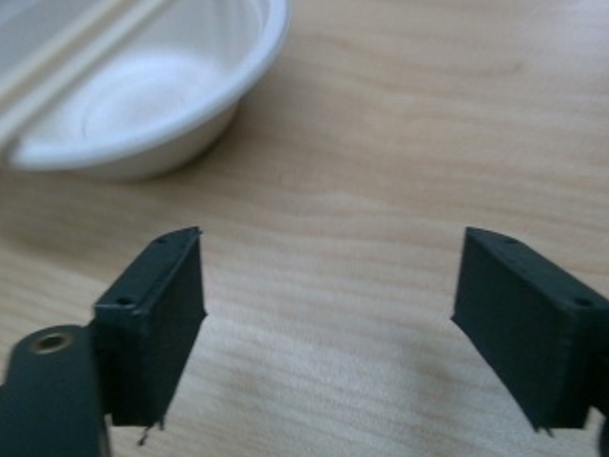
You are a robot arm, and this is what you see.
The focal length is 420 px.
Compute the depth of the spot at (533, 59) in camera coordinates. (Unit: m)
About 0.197 metres.
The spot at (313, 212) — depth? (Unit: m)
About 0.157 metres.
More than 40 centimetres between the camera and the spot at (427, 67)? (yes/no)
No.
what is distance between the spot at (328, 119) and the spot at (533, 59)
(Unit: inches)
About 4.1 inches.
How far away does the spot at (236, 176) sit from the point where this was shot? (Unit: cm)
About 16.8 centimetres.
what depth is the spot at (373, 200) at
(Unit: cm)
About 15.9 centimetres.
